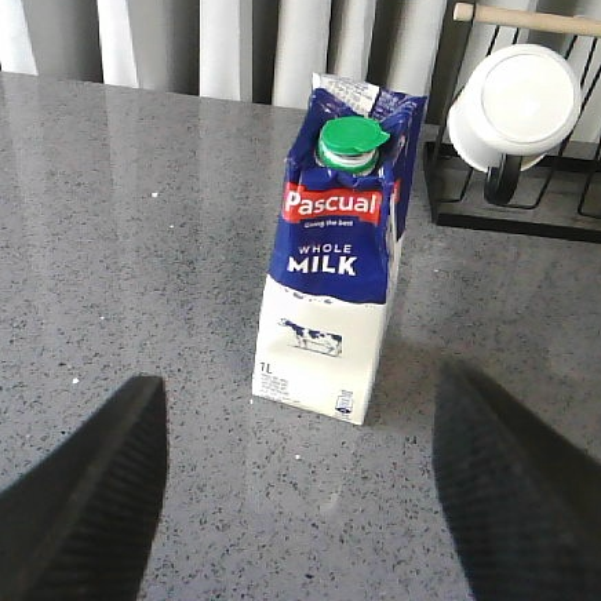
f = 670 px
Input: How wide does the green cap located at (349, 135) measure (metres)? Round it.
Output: 0.03 metres
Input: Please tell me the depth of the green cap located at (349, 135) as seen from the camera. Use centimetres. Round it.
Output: 34 centimetres
